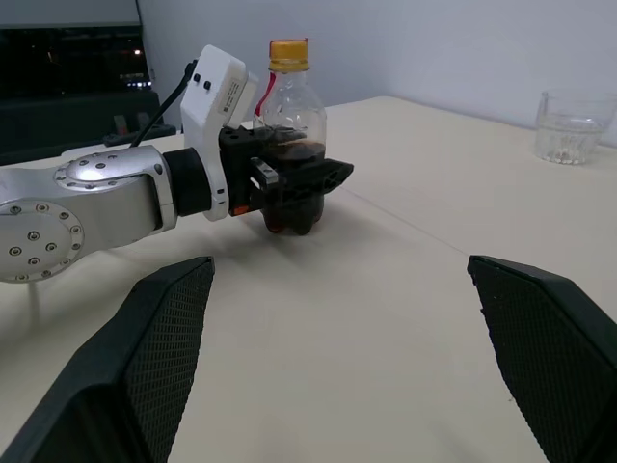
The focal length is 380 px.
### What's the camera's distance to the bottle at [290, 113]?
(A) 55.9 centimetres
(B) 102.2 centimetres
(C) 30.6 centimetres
(C)

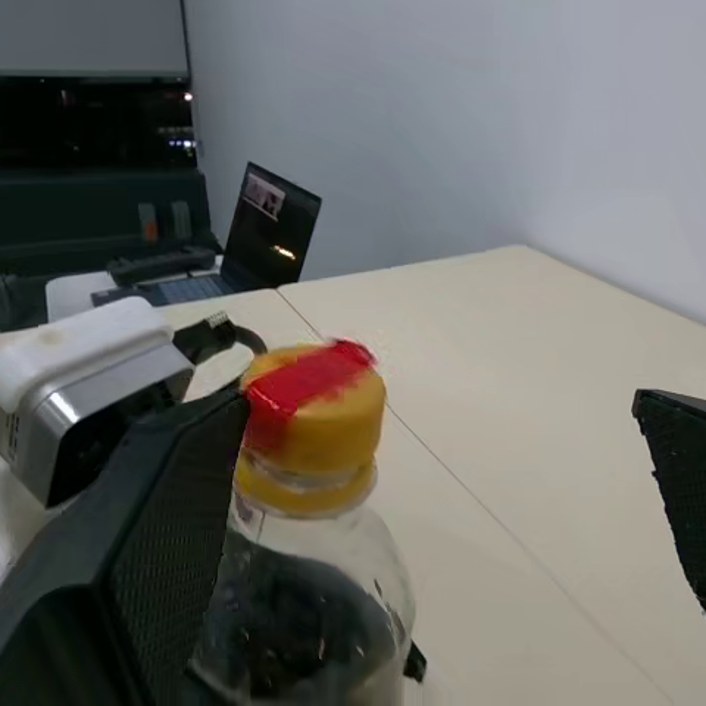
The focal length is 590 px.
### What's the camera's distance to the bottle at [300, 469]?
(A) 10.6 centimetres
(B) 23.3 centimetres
(A)

